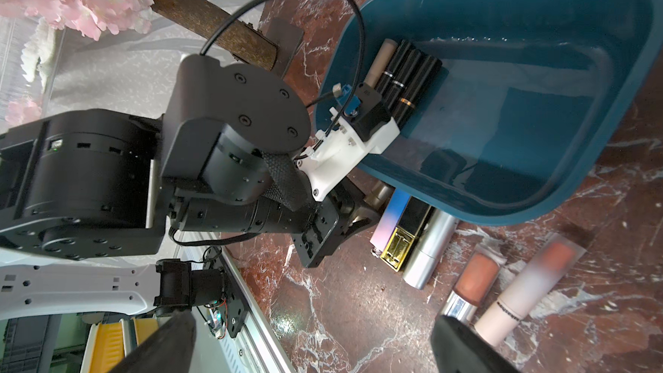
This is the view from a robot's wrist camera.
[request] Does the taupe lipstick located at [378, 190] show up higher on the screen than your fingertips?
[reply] Yes.
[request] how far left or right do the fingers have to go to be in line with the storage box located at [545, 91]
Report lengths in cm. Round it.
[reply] Just about 19 cm to the right.
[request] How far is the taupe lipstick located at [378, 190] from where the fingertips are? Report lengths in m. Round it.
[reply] Roughly 0.21 m.
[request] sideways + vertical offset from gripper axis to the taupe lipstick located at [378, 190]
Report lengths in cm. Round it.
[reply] Shift 7 cm to the right and 5 cm down.
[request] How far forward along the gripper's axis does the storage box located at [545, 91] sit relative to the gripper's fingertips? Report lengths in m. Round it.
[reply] Roughly 0.15 m ahead of the tips.
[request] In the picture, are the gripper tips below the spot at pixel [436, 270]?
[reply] Yes.
